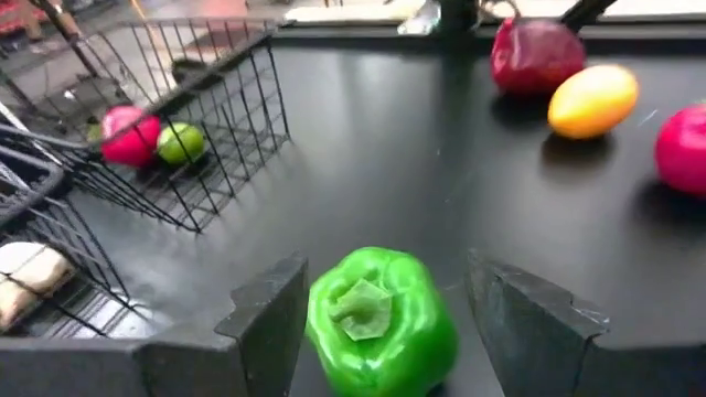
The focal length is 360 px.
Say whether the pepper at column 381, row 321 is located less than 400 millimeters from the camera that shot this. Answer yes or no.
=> yes
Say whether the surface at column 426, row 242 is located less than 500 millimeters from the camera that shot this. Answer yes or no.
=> yes
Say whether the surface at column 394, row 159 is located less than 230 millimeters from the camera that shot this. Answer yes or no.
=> no
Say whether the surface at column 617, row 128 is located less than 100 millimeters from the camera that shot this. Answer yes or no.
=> no
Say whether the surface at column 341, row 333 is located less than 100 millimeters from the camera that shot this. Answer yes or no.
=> no
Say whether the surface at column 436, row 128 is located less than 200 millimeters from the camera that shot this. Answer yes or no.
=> no
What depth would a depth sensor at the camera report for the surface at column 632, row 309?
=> 218 millimeters
